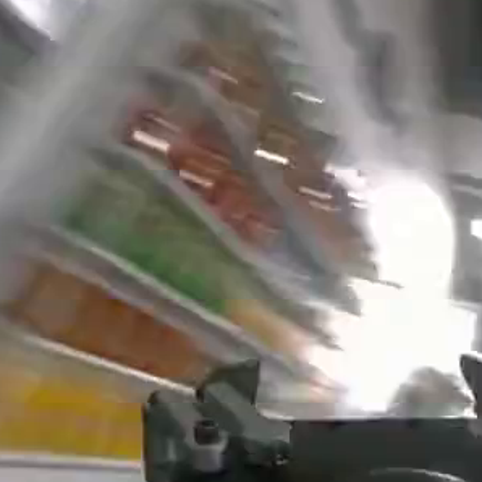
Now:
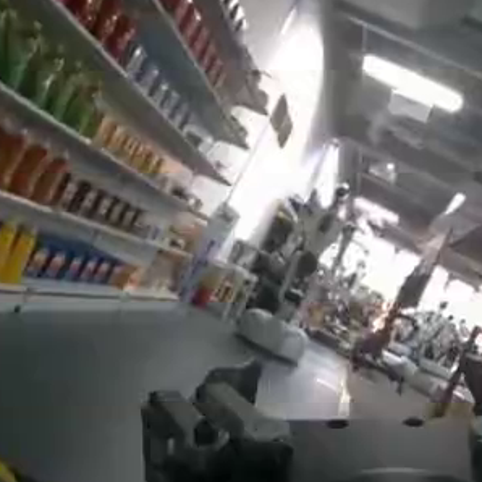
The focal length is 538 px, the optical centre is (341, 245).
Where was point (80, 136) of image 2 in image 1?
[219, 319]
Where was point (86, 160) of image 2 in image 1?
[223, 340]
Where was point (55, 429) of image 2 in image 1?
out of view
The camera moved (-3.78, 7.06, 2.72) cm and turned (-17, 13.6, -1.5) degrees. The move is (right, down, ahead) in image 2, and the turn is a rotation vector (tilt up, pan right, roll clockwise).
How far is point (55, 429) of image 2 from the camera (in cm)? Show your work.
In image 1: out of view, so can't triangulate
Estimated depth ≈ 138.7 cm
